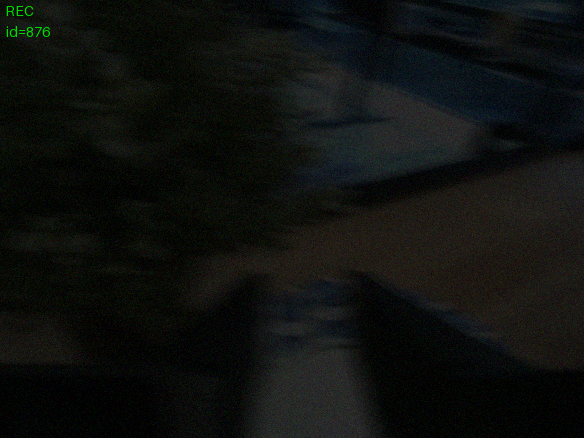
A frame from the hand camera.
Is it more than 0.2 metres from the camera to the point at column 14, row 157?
No.
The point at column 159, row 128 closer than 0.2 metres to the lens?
Yes.
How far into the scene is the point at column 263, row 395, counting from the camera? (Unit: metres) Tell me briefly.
0.209 metres from the camera.
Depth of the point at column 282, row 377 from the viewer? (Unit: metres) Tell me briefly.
Around 0.221 metres.
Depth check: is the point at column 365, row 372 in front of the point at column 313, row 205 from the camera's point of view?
Yes.
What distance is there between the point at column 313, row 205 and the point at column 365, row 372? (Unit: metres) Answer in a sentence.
I get 0.077 metres.
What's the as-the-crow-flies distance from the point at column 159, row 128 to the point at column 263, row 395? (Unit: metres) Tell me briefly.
About 0.158 metres, straight-line.
